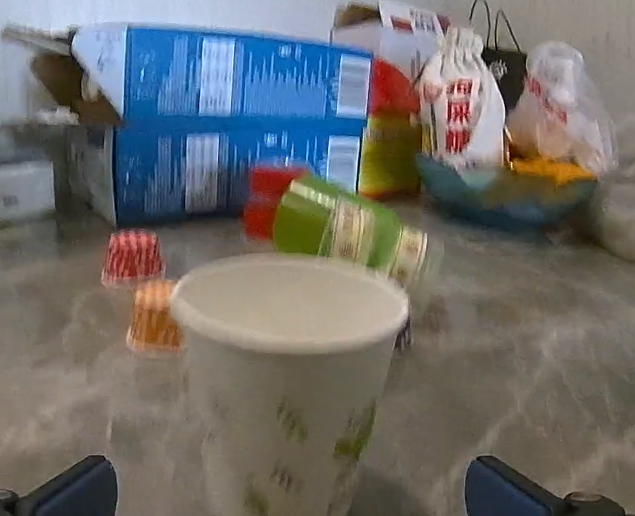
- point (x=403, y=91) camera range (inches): 29.9
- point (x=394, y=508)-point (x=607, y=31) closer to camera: point (x=394, y=508)
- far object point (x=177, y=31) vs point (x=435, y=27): point (x=435, y=27)
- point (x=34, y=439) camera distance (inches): 8.2
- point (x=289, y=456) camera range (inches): 5.9
